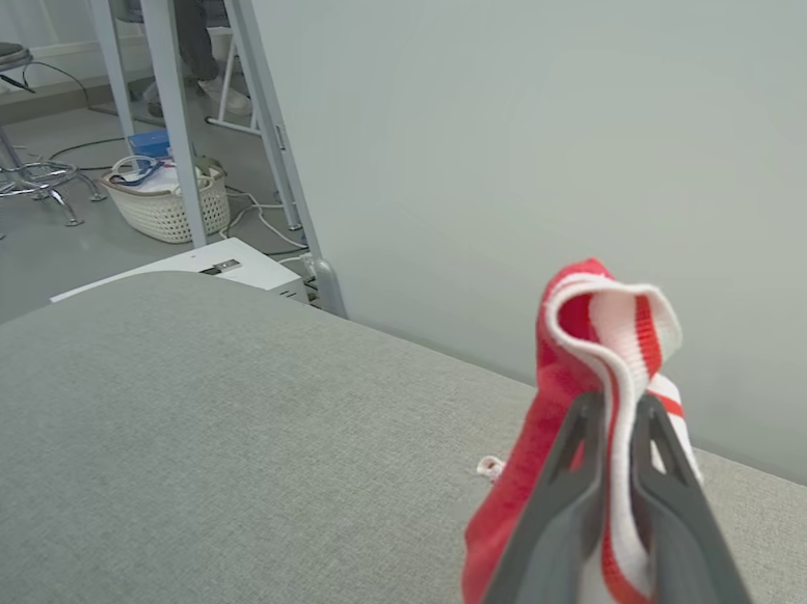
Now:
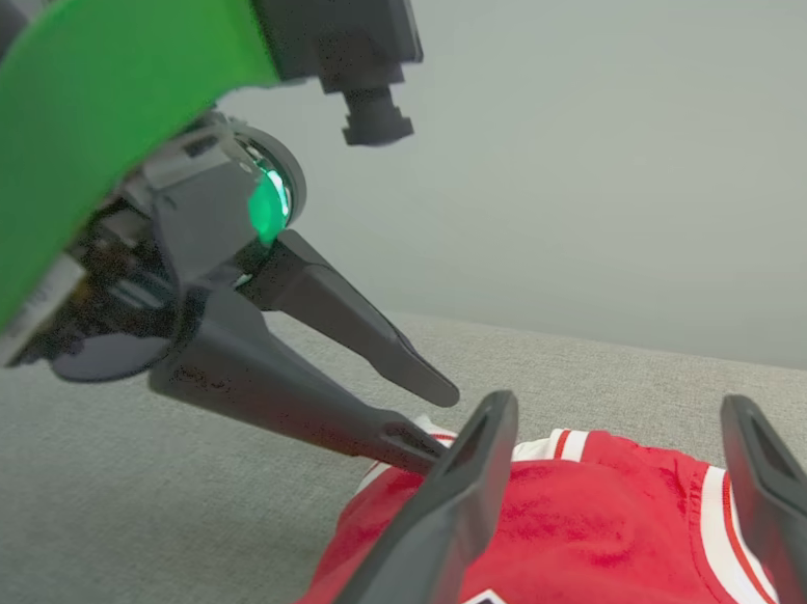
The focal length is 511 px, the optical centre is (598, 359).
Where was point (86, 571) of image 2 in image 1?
[173, 603]
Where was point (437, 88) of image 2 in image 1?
[493, 141]
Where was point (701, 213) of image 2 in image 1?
[720, 291]
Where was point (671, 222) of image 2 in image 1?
[691, 293]
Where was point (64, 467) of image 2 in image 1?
[162, 503]
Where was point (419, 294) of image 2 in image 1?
[464, 306]
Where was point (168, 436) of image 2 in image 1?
[236, 486]
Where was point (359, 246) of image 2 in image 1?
[417, 257]
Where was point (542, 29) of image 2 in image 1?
[591, 107]
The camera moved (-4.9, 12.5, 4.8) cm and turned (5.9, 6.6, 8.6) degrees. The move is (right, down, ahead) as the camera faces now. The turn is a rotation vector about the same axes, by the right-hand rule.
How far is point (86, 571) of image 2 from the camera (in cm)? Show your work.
In image 1: (173, 603)
Lens distortion: too large to triangulate
Estimated depth ≈ 19.7 cm
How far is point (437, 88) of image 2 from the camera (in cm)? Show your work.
In image 1: (493, 141)
Lens distortion: small
With the camera's turn undone = (493, 141) rotated by (-5.9, -6.6, -8.6) degrees = (407, 217)
Shift in y = 217 - 88 = 129 px
Pixels from centre = 217 - 359 = -142 px
Depth = (focal length · move down - pixels from centre · move ahead) / shift = (511 · 12.5 - (-142) · 4.8) / 129 = (6387.5 - (-681.6)) / 129 = 7069.1 / 129 = 54.8 cm
